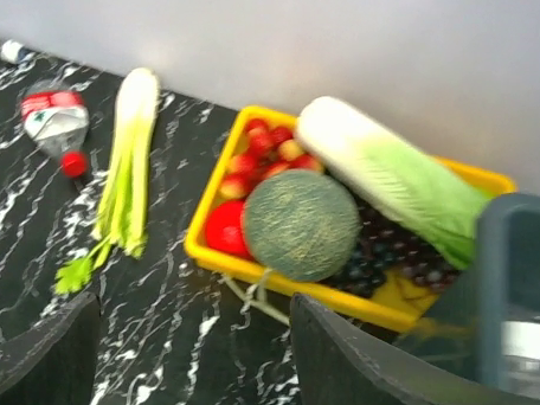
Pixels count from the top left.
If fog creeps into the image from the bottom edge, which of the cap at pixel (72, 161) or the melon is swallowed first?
The melon.
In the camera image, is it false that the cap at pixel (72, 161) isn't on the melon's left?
Yes.
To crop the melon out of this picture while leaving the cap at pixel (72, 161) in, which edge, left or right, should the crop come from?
Right.
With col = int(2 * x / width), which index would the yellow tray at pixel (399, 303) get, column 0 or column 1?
Column 1.
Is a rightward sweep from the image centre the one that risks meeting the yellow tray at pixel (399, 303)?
Yes.
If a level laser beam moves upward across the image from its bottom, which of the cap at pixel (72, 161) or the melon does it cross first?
The melon.
